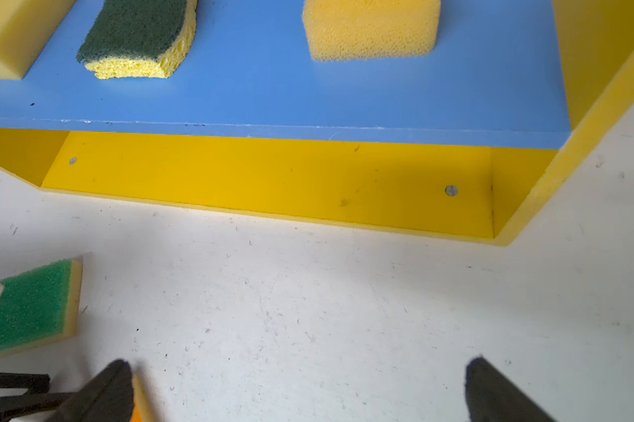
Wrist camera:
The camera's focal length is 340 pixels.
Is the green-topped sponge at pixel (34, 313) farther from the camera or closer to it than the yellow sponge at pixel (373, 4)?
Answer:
Farther.
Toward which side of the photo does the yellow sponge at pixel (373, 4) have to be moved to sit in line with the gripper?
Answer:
Left.
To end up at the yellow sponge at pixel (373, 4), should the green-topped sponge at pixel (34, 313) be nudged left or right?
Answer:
Right.
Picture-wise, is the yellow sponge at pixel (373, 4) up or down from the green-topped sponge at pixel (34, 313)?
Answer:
Up.
